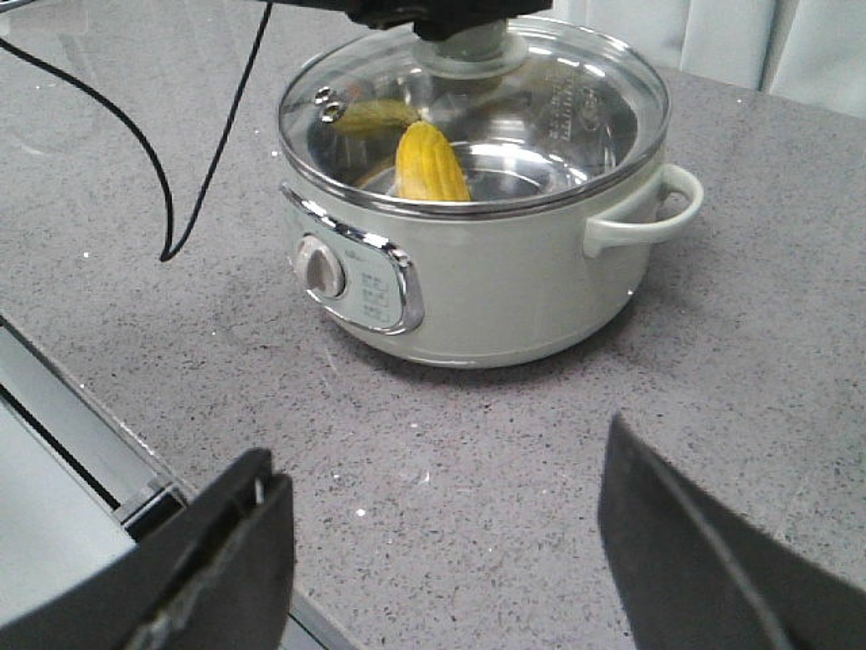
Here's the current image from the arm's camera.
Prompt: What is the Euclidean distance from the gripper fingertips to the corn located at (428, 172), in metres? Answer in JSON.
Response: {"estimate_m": 0.344}

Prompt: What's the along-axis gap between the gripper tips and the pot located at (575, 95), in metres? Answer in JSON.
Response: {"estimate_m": 0.394}

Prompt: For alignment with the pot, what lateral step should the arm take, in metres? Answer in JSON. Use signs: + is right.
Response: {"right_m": 0.097}

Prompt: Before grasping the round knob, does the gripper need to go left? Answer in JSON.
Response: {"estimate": true}

